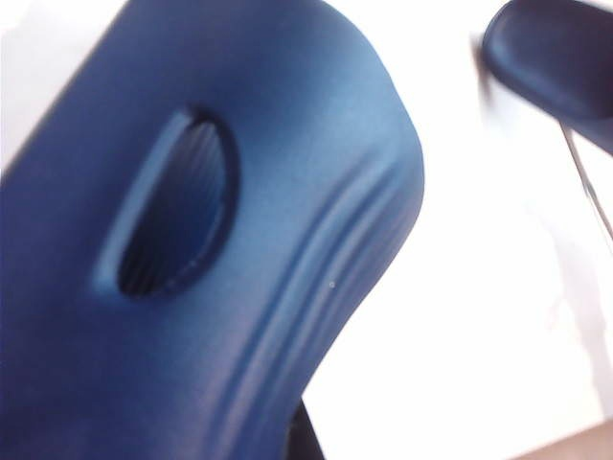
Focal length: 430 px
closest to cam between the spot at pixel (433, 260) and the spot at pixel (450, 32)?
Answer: The spot at pixel (433, 260) sits closer.
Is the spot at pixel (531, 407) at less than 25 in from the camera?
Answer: Yep
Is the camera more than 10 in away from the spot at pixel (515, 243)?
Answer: Yep
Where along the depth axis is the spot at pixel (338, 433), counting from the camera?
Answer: 10.2 in or so.
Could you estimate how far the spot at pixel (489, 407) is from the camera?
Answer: Roughly 13.3 in from the viewpoint.
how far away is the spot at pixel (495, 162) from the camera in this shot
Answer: It's roughly 15.8 in from the lens.
